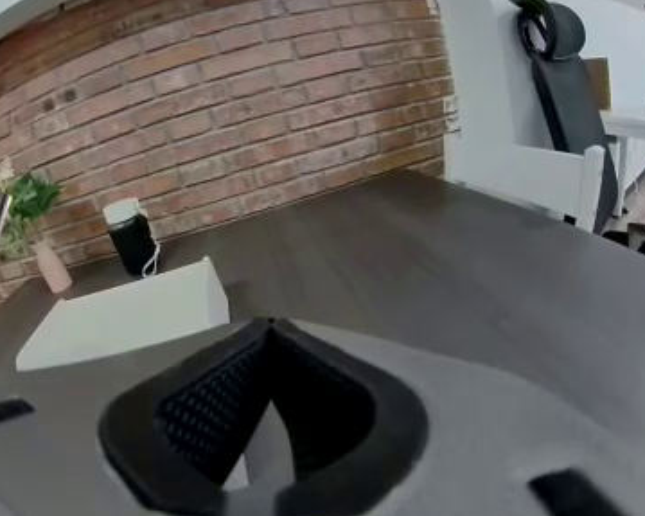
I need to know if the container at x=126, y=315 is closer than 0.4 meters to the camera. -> yes
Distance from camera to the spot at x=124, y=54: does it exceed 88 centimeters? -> no
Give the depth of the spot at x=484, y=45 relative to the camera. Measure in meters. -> ~0.529 meters
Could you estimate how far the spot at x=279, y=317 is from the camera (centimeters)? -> ~35.7 centimeters
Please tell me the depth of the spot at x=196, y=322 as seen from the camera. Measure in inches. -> ~10.1 inches
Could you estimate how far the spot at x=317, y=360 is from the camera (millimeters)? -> ~90 millimeters
